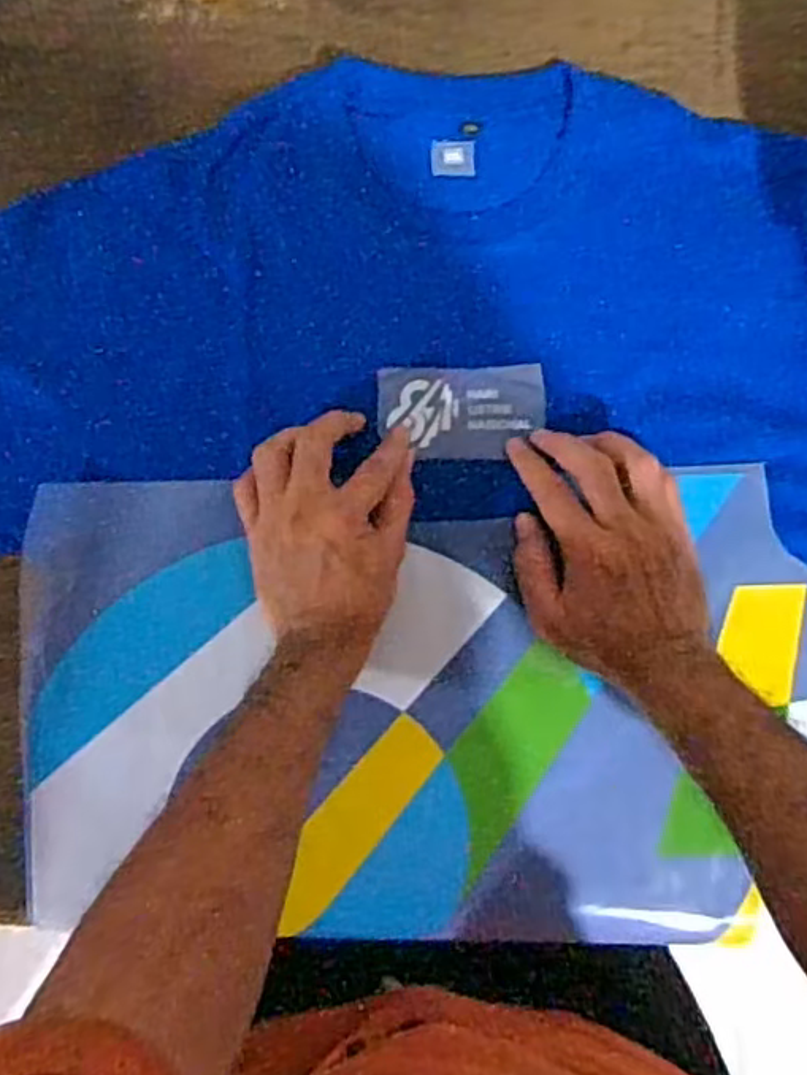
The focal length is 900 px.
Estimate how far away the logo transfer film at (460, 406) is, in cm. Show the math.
Edge pixels: (376, 417), (546, 411)
Physical size ≈ 10.7 cm
Size in the image = √((546 − 376)² + (417 − 411)²) = 170 px
Distance from the camera = focal length × physical size ÷ size in the image = 900 × 10.7 ÷ 170 = 56.6 cm
